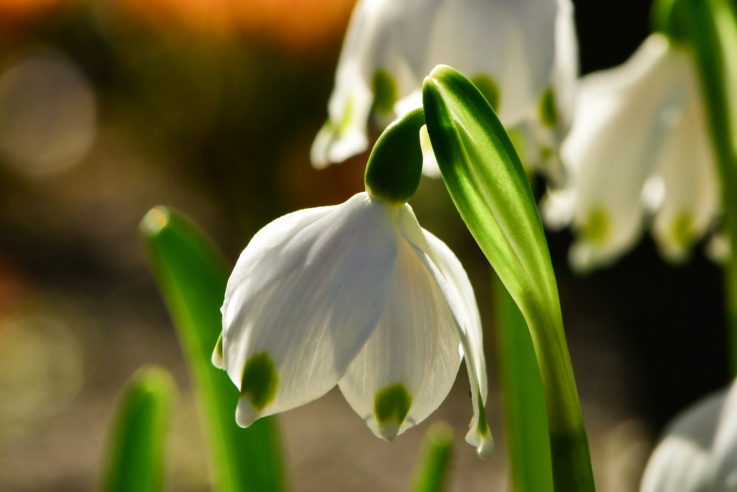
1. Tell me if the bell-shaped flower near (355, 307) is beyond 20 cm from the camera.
no
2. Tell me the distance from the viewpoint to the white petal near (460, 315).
8.4 cm
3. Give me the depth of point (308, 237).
8.7 cm
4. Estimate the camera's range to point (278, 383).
8.4 cm
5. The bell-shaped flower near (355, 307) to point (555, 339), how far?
1.6 cm
